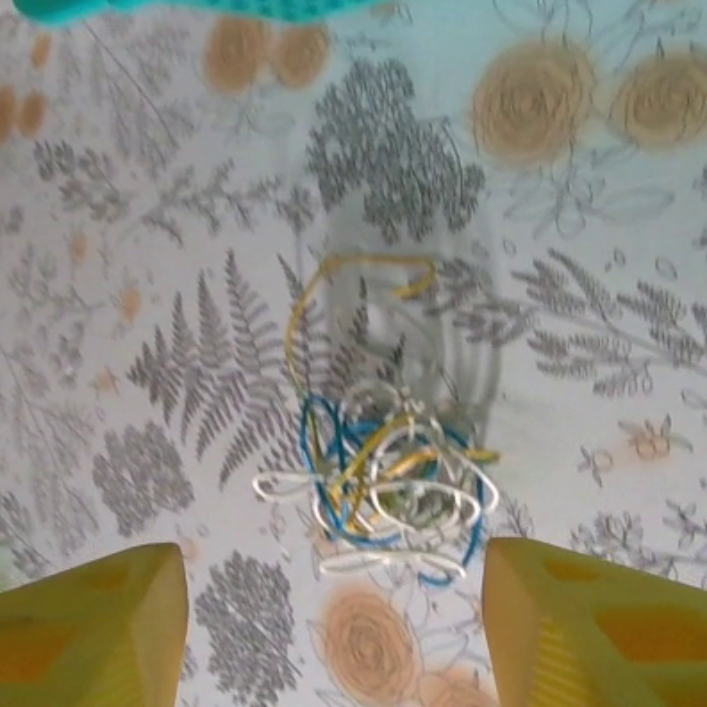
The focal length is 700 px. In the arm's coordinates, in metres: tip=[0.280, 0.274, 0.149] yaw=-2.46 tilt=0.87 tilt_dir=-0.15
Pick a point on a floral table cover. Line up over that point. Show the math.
Floral table cover: pixel (625, 131)
Where the gripper would land: (629, 490)
Gap right in the picture: about 0.009 m
Gap up in the picture: about 0.103 m
Picture right, in the arm's axes = (cos(yaw), sin(yaw)) = (cos(-2.46), sin(-2.46)) = (-0.777, -0.630)
Picture up, in the arm's axes = (-sin(yaw), cos(yaw)) = (0.630, -0.777)
Move = gap right * picture right + gap up * picture up = 0.009 * (-0.777, -0.630) + 0.103 * (0.630, -0.777) = (0.058, -0.086) m
Target = tip + move = (0.280, 0.274) + (0.058, -0.086) = (0.338, 0.188) m
Length of the move = sqrt(0.058^2 + (-0.086)^2) = 0.104 m
Lined up before the move (within 0.02 m)? 0.104 >= 0.02, so no
